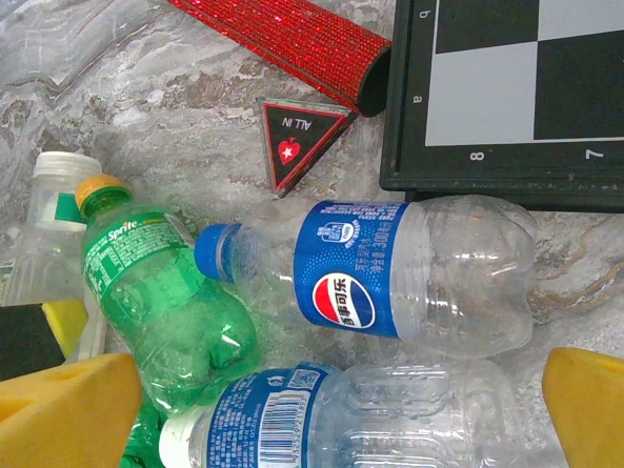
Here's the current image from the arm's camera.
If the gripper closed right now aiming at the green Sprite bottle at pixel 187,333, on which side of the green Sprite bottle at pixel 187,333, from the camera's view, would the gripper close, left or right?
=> right
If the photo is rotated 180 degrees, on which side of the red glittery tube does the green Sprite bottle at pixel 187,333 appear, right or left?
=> right
